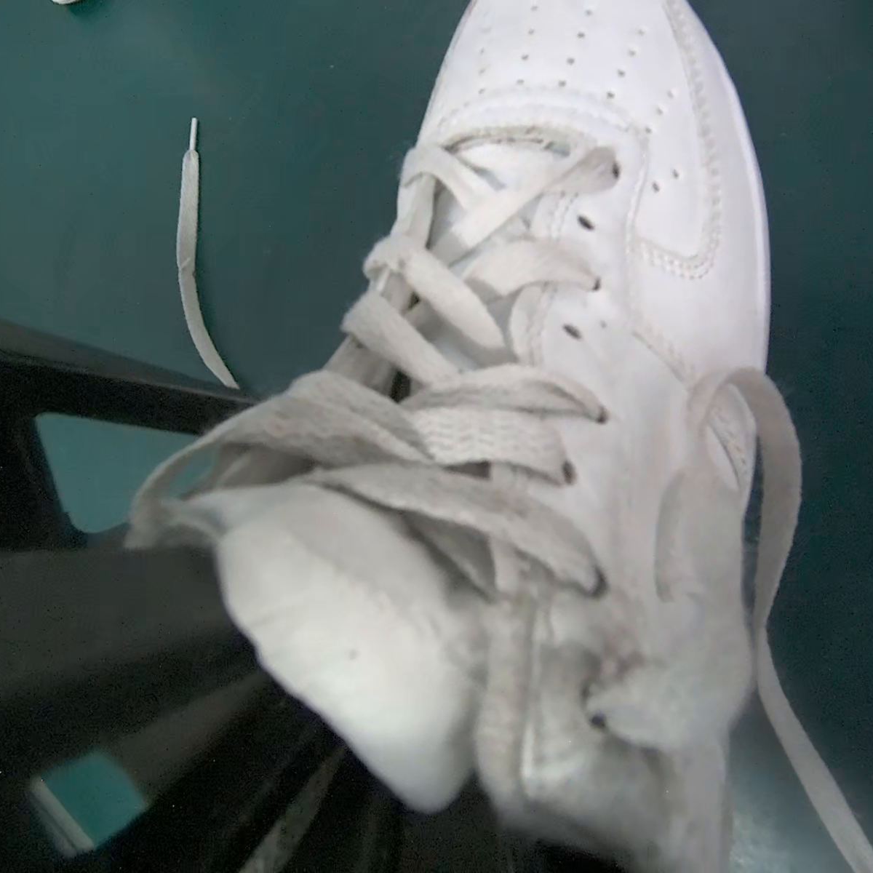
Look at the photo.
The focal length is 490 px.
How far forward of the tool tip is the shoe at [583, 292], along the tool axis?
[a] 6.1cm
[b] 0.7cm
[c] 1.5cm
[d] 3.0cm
d
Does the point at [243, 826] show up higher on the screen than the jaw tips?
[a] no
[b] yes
a
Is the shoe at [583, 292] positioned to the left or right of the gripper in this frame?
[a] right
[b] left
a
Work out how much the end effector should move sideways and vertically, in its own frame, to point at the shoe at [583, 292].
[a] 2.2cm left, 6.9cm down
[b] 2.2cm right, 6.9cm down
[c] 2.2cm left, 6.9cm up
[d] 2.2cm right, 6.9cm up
d
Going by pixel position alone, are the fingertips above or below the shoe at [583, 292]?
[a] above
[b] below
b
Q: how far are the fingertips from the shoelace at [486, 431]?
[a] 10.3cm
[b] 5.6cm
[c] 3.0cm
b
